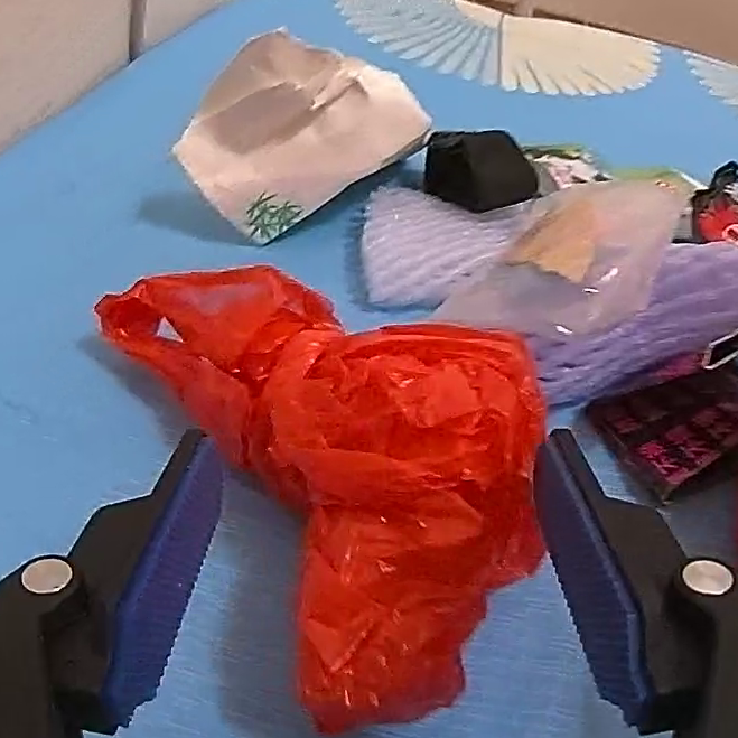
The white tissue packet doesn't move. Which direction in the frame, up or down, does the crumpled red plastic bag at 381,469 have to travel to reach it?
a) down b) up
b) up
Would a robot that picked up the white tissue packet and carried it to the crumpled red plastic bag at 381,469 need to move it farther from the camera or closer to the camera?
a) farther b) closer
b) closer
At a 20 cm opening, is the white tissue packet narrow enough for the gripper fingers?
a) Yes b) No
a) Yes
